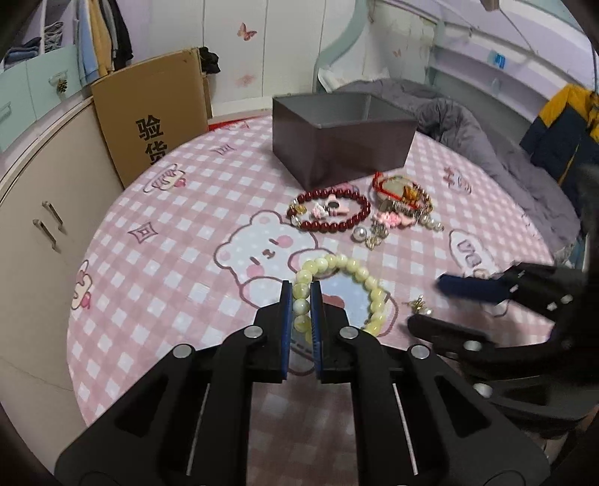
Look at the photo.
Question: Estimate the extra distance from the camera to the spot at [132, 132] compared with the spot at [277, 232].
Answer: 0.473 metres

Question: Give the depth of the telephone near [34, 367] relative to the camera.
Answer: telephone not found

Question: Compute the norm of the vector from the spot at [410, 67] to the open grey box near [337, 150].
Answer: 2.064 metres

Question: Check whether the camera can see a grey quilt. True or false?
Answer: true

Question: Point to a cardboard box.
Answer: [150, 112]

